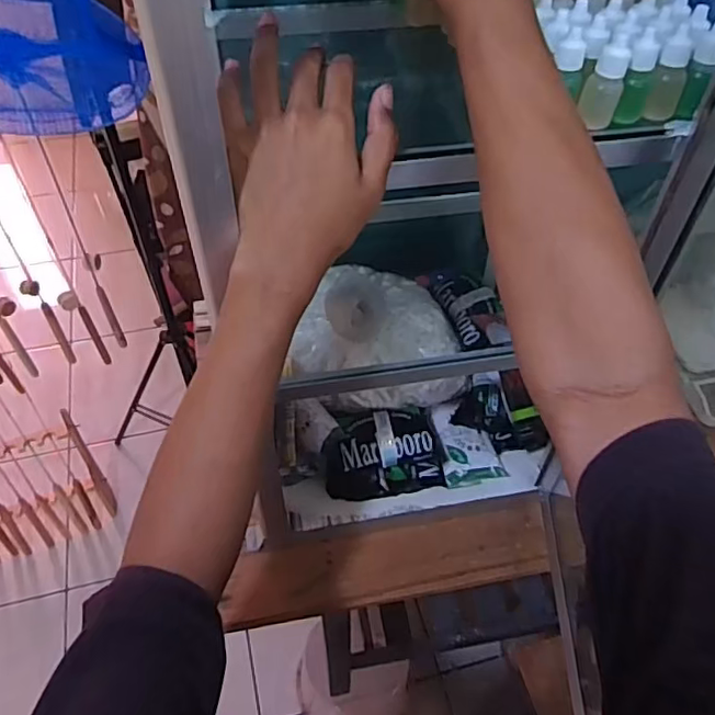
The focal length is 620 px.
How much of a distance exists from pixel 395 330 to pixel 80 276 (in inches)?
28.19

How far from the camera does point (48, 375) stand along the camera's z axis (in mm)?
1302

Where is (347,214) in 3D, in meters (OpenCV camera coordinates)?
(-0.006, -0.084, 0.367)

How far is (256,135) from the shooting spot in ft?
1.16

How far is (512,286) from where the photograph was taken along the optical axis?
1.077 feet

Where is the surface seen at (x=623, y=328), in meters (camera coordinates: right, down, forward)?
(0.124, -0.014, 0.291)

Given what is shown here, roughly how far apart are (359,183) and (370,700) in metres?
1.16

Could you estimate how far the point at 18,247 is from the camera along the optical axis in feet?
3.49

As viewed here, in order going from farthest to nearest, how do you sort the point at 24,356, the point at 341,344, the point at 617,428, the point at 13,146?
the point at 24,356 → the point at 13,146 → the point at 341,344 → the point at 617,428

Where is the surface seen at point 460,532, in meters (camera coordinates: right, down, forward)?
(0.117, 0.200, 0.711)

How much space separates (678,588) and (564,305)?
0.13m

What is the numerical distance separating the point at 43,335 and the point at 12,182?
1.093 feet

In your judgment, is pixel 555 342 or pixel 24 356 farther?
pixel 24 356

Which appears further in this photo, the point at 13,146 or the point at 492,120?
the point at 13,146

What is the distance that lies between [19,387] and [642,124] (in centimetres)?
124.1

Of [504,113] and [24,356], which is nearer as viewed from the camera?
[504,113]

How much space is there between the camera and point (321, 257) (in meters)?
0.37

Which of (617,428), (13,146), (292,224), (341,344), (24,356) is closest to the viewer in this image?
(617,428)

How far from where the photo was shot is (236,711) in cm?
131.1

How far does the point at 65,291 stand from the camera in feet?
3.78

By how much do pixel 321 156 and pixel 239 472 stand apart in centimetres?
19.4

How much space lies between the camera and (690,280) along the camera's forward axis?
844mm

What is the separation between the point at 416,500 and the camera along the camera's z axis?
0.69 meters
